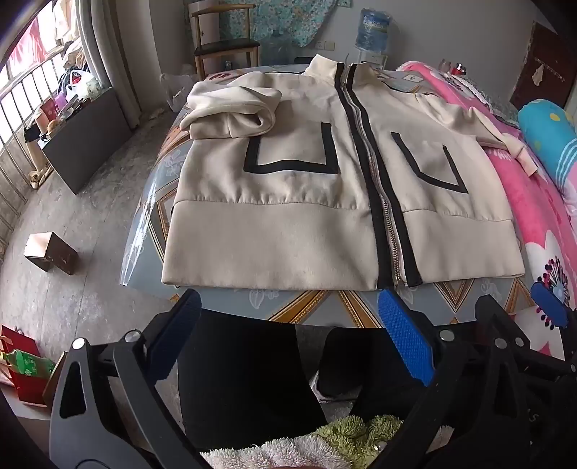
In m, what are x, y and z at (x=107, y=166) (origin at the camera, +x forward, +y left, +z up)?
(0.991, 1.141, 0.404)

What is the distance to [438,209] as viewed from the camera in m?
0.235

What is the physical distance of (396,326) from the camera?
0.086m

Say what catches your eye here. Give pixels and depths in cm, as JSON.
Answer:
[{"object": "patterned table", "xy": [317, 310], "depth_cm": 19.3}]

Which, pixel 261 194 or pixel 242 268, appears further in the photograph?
pixel 261 194

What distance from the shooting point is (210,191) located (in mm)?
242

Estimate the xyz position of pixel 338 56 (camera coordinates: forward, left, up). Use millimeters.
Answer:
(1508, -441, 1580)

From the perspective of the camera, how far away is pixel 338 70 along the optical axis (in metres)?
0.413

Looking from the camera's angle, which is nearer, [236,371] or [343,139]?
[236,371]

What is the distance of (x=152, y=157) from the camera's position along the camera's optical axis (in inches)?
39.95

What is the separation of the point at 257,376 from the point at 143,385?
215 millimetres

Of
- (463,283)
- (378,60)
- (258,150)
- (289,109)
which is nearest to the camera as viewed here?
(463,283)

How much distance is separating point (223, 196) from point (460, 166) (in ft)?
1.231

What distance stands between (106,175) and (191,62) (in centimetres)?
115.3

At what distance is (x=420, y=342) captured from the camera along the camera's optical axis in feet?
0.207

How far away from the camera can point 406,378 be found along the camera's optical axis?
218 millimetres

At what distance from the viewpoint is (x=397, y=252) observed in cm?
20.9

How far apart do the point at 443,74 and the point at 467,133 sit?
54.0cm
